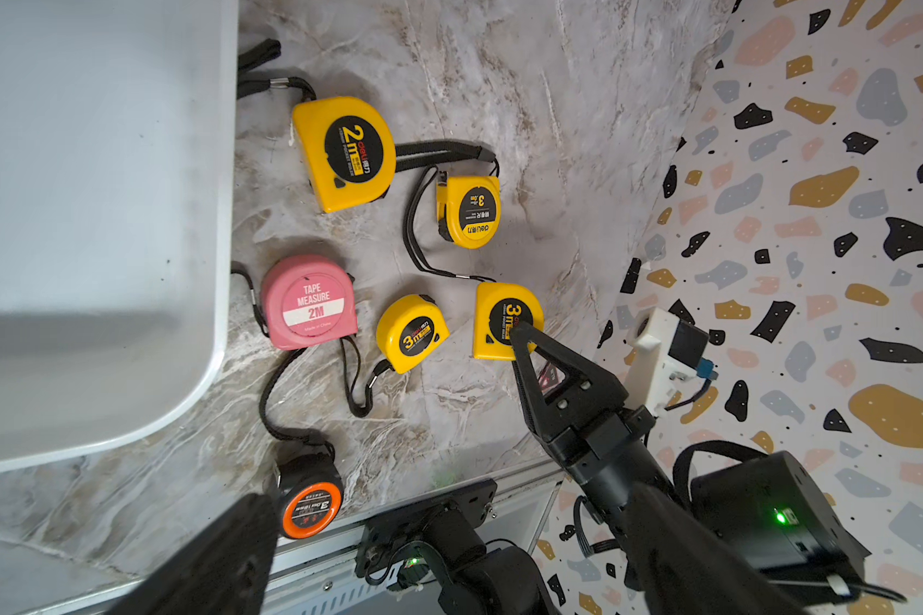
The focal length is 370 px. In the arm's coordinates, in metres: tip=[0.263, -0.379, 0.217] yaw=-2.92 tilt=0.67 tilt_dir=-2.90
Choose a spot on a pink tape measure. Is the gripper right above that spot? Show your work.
Pink tape measure: pixel (307, 289)
Going straight down, the gripper lands at: (260, 274)
Offset right in the image ≈ 0.023 m
Offset up in the image ≈ -0.011 m
Image right, in the arm's axes = (cos(yaw), sin(yaw)) = (cos(-2.92), sin(-2.92)) = (-0.976, -0.220)
Image up, in the arm's axes = (-sin(yaw), cos(yaw)) = (0.220, -0.976)
Move = offset right × image right + offset up × image up = 0.023 × (-0.976, -0.220) + (-0.011) × (0.220, -0.976) = (-0.025, 0.006) m
New position = tip + move = (0.263, -0.379) + (-0.025, 0.006) = (0.238, -0.373) m
Length of the move = √((-0.025)² + 0.006²) = 0.026 m
Lined up (within 0.02 m)? 0.026 ≥ 0.02, so no
